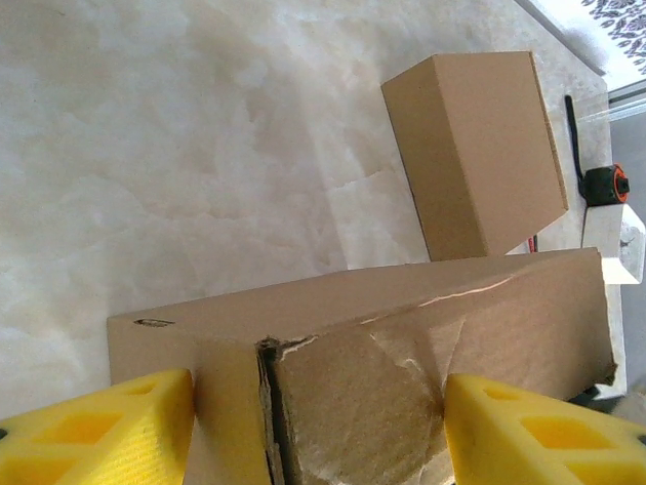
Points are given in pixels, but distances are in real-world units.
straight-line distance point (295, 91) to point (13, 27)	15 centimetres.
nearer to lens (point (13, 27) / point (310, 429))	Point (310, 429).
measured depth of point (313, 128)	27 centimetres.
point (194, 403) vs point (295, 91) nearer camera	Point (194, 403).
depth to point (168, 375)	9 centimetres.
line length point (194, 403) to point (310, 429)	4 centimetres.
